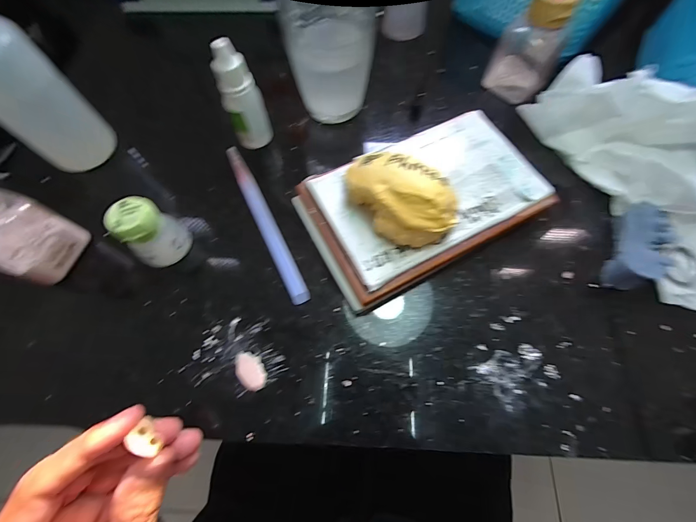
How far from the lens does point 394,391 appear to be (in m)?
0.180

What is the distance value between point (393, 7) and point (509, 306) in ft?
0.960

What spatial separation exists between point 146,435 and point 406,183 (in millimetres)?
177

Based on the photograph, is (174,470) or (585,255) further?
(585,255)

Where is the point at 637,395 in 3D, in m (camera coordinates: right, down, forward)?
(0.167, 0.078, 0.176)

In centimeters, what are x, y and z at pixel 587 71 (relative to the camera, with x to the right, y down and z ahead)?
(17.6, -13.9, 22.4)

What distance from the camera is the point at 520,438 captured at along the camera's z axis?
16.9 cm

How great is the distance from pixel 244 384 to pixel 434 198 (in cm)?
15.3

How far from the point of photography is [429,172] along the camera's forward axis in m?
0.172

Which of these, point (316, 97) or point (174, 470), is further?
point (316, 97)

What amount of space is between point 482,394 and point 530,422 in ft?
0.093

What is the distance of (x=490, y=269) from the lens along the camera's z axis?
0.208 metres

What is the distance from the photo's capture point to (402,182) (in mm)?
166

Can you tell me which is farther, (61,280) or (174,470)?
(61,280)

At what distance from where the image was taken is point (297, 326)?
19.4 centimetres

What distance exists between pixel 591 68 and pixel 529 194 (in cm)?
11.4

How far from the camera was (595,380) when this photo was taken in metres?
0.180

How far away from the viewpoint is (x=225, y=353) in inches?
7.42

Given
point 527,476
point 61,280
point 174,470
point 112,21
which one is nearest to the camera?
point 174,470

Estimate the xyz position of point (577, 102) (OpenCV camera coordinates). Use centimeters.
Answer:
(16.4, -11.4, 21.8)

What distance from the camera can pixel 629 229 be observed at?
206mm

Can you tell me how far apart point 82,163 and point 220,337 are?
0.179 m

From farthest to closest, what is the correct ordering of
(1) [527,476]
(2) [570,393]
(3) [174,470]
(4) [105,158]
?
(1) [527,476]
(4) [105,158]
(2) [570,393]
(3) [174,470]
